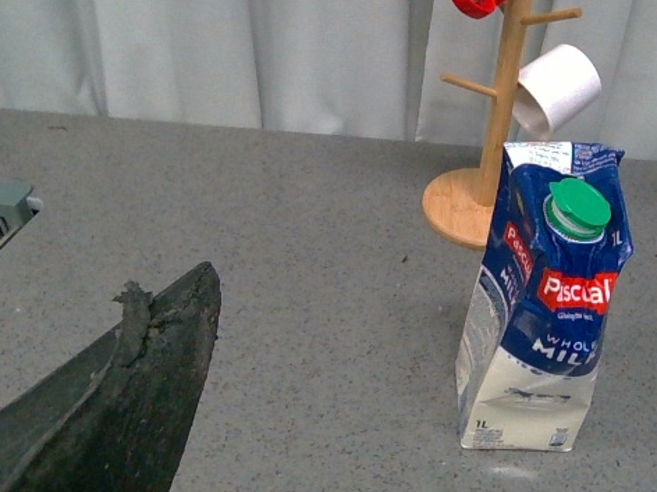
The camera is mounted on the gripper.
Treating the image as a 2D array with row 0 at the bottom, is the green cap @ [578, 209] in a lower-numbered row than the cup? Yes
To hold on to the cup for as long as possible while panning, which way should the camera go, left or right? Right
